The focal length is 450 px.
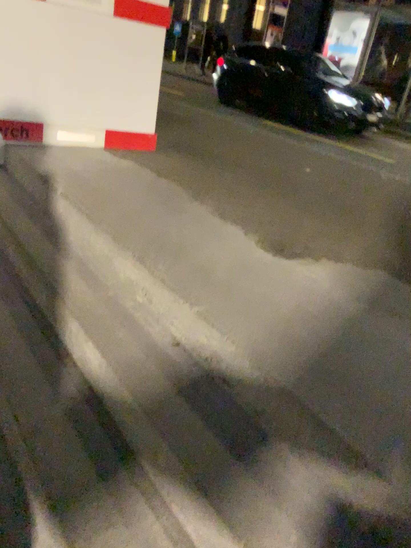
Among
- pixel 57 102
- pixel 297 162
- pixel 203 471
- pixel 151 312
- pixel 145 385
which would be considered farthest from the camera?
pixel 297 162

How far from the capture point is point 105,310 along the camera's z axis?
1780mm

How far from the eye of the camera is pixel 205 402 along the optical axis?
1.38 m

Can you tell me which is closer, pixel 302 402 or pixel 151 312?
pixel 302 402

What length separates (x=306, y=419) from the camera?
1211 mm

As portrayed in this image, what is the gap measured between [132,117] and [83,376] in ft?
8.86

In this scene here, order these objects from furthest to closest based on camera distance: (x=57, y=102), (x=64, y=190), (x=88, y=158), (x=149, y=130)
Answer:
(x=149, y=130), (x=57, y=102), (x=88, y=158), (x=64, y=190)

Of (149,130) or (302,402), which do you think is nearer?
(302,402)

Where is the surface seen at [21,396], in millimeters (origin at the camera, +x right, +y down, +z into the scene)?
(-624, 436, 1539)

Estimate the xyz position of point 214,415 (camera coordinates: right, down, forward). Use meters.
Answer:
(0.03, 0.43, 1.34)

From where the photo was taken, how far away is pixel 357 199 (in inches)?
146

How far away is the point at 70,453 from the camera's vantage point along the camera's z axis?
1306 mm

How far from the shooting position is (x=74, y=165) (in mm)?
2818

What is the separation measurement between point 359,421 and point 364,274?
1.04m

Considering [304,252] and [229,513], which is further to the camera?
[304,252]

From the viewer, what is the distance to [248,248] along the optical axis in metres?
2.08

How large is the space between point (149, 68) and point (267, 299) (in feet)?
8.92

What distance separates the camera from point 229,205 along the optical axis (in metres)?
2.67

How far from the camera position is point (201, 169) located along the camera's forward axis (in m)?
3.39

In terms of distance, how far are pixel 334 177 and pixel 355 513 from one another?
11.6 ft

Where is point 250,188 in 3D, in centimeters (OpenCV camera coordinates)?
(32, -56, 317)

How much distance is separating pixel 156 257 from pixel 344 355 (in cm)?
88

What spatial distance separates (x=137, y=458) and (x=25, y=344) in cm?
69
